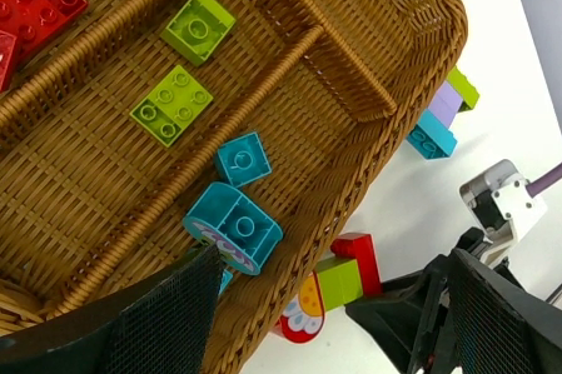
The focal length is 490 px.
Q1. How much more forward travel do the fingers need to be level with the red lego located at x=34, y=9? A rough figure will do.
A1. 0.18m

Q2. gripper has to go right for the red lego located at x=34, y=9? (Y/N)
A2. N

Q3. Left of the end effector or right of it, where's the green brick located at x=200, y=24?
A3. Left

